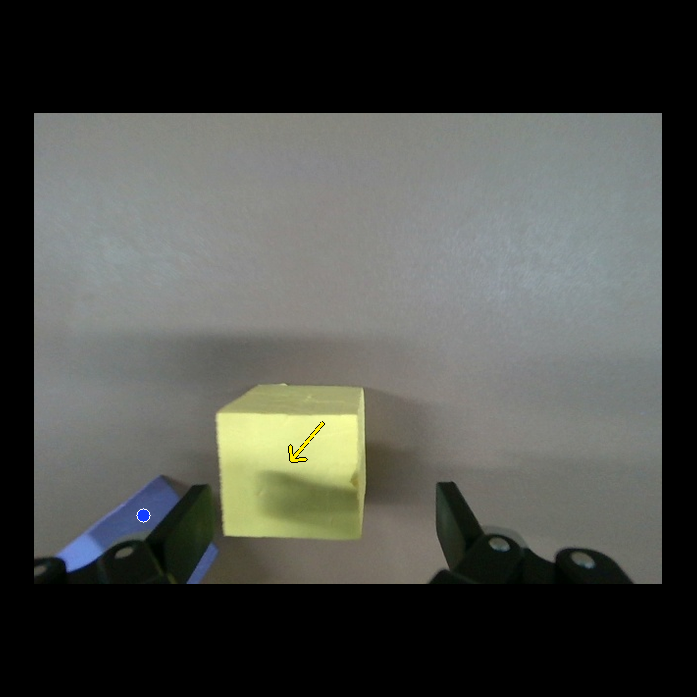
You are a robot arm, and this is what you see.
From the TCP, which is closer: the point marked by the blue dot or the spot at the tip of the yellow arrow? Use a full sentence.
Looking at the point marked by the blue dot and the spot at the tip of the yellow arrow, the one closer to the robot's fingers is the spot at the tip of the yellow arrow.
